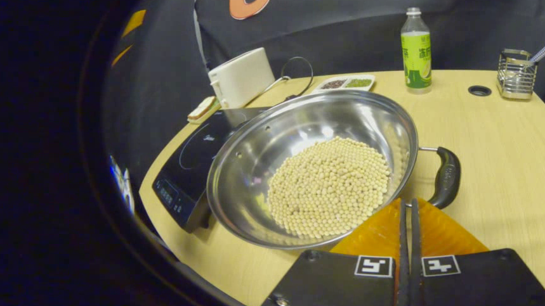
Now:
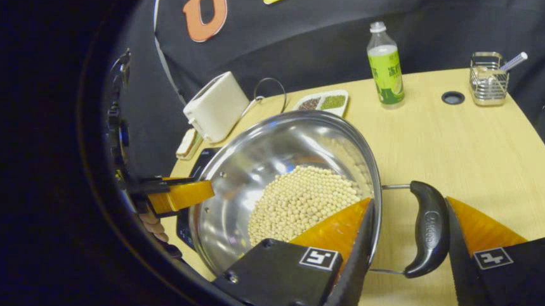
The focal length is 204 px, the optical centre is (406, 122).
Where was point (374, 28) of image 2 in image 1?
[410, 11]
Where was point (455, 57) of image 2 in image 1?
[484, 60]
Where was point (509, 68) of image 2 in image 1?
[537, 60]
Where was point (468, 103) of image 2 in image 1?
[495, 96]
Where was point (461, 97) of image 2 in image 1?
[488, 91]
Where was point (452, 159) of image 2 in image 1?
[476, 141]
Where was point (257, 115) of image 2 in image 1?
[281, 92]
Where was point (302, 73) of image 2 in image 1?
[332, 62]
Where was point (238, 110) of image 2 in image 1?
[262, 85]
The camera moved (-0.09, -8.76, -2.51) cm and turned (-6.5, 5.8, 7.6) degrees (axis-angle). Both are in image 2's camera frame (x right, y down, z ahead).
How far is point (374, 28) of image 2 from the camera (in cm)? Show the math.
Same point in image 1: (410, 11)
Lens distortion: too large to triangulate
Depth ~ 35.6 cm
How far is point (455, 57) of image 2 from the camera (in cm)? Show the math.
Same point in image 1: (484, 60)
Lens distortion: too large to triangulate
Depth ~ 68.2 cm
